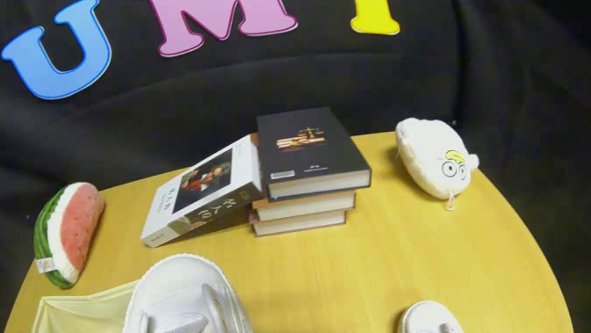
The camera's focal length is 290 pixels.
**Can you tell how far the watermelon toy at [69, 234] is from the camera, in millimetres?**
434

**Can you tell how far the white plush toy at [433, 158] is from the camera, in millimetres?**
496

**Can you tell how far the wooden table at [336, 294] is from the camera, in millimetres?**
374

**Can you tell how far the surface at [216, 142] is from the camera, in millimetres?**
770

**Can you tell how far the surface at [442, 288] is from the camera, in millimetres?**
353

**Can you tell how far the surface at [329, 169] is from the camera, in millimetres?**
444

